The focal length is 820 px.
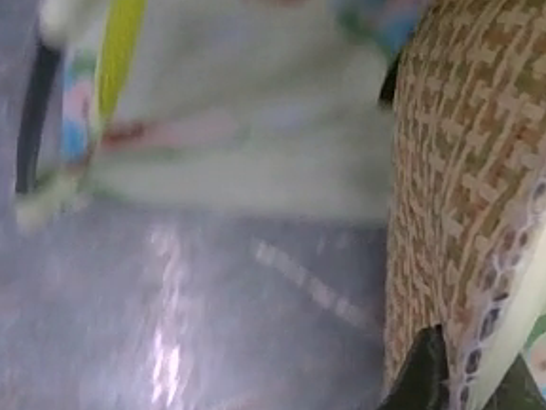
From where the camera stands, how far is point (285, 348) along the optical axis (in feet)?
0.840

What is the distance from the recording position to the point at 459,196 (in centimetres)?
13.1

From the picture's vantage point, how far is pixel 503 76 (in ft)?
0.427

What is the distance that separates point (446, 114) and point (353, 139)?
89 millimetres

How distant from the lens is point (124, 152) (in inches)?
9.77

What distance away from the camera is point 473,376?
10.5cm

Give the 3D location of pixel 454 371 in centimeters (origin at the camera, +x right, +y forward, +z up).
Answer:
(2.5, 11.2, -2.3)

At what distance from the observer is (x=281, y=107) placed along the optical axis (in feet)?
0.773

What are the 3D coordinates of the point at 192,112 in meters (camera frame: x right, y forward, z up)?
(-0.020, 0.235, 0.025)

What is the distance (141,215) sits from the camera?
25.7cm

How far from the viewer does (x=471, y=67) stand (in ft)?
0.488

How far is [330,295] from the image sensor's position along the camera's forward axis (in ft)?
0.835

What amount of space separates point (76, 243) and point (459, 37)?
0.140 metres

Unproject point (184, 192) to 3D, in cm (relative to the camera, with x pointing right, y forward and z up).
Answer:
(-2.4, 25.5, 0.3)

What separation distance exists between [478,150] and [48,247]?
16.2 cm
